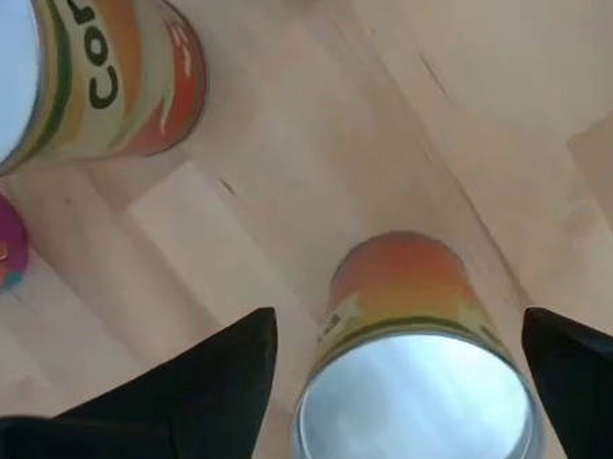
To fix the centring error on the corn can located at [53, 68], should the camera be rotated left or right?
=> Left
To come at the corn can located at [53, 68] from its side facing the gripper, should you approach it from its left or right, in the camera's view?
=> Right
